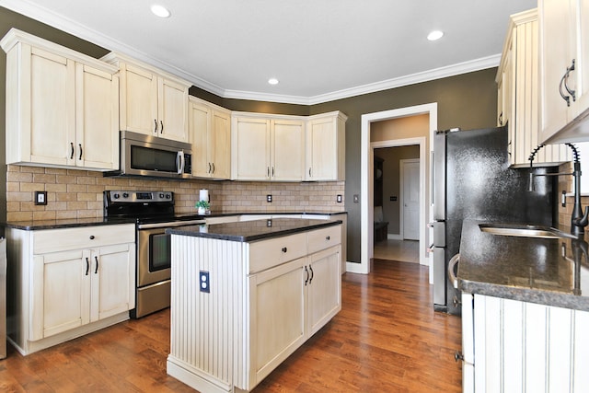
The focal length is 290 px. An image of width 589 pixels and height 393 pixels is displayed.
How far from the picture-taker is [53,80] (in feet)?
7.50

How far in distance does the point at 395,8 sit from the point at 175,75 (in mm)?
2556

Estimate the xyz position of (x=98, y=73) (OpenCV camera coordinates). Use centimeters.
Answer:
(-175, -110, 256)

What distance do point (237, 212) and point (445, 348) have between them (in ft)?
10.3

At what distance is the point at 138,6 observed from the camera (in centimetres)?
239

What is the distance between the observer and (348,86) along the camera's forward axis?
4.20 metres

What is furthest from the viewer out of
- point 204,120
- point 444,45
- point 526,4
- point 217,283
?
point 204,120

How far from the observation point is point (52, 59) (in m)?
2.27

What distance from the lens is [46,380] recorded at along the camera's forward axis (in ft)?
5.68

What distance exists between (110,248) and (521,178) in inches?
139

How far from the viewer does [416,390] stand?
1.63m

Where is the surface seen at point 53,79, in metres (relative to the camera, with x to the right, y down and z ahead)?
(-1.92, -0.93, 2.29)

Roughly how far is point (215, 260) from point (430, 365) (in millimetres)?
1546

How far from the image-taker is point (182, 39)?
114 inches

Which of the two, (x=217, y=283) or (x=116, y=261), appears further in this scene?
(x=116, y=261)

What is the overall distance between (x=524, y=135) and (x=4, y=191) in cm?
397

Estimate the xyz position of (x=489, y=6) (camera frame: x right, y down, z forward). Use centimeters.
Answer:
(162, -158, 240)

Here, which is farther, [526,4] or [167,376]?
[526,4]

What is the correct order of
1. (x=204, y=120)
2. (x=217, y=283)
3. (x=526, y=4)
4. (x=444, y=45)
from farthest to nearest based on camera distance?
(x=204, y=120) > (x=444, y=45) > (x=526, y=4) > (x=217, y=283)

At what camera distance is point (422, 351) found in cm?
205

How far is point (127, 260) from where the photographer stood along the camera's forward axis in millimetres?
2512

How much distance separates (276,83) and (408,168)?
4585mm

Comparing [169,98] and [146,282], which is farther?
[169,98]
